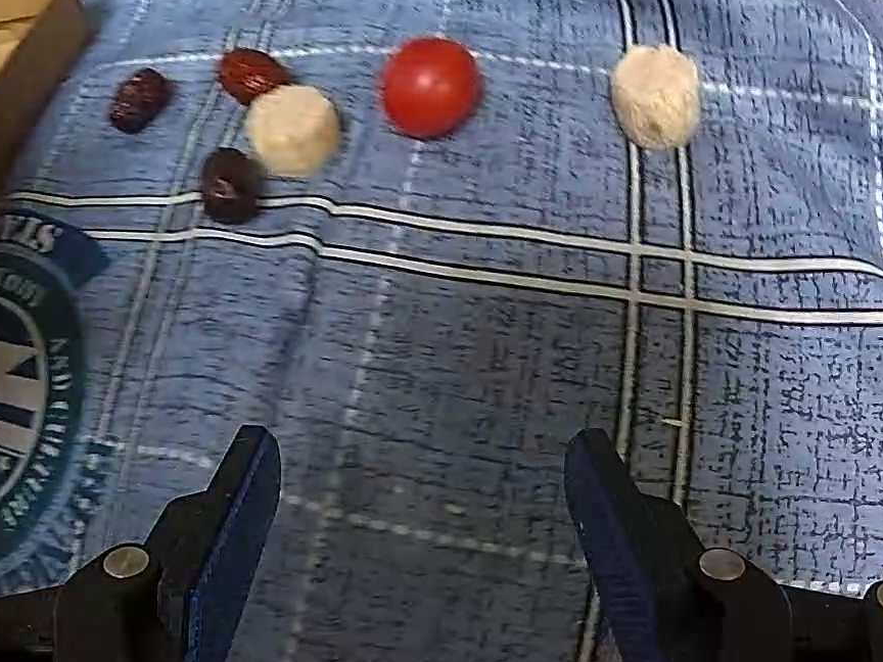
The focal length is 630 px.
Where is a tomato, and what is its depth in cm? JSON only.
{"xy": [430, 80], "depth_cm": 18.1}
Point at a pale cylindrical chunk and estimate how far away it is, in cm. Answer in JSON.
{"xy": [658, 80], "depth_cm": 17.1}
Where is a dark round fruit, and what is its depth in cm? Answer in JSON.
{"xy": [232, 182], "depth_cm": 18.4}
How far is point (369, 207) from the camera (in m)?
0.19
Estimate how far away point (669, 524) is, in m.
0.08
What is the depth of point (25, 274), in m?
0.20
